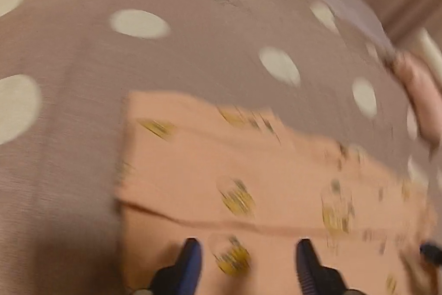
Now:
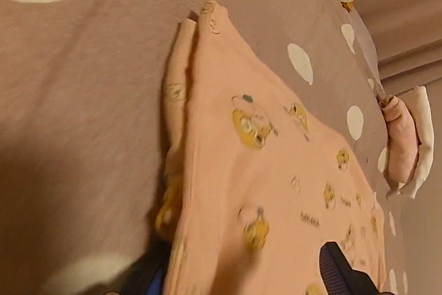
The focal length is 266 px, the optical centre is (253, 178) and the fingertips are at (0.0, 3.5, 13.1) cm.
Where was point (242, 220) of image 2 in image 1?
[215, 252]
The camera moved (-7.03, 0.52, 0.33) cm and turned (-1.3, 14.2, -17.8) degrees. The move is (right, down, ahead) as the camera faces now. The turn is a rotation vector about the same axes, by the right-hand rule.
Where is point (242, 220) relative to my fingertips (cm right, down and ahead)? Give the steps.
Match in image 1: (215, 252)
Lens distortion: small
With the camera's turn undone = (215, 252) rotated by (1.3, -14.2, 17.8) degrees = (123, 224)
Disparity in x = 123 - 242 = -119 px
Pixels from centre = 123 - 253 = -130 px
Depth = (focal length · move right - pixels from centre · move ahead) / disparity = (266 · (-7.03) - (-130) · 0.33) / (-119) = (-1869.98 - (-42.9)) / (-119) = -1827.08 / (-119) = 15.4 cm
Right of the camera = (x - centre x) · depth / focal length = (242 - 253) · 15.4 / 266 = -0.6 cm
Down from the camera = (y - centre y) · depth / focal length = (220 - 178) · 15.4 / 266 = 2.4 cm
From the fingertips = (right, down, depth) - fingertips = (-0.6, 2.4, 15.4) - (0.0, 3.5, 13.1) = (-0.6, -1.1, 2.3) cm
Would the fingertips close on that exact spot? no
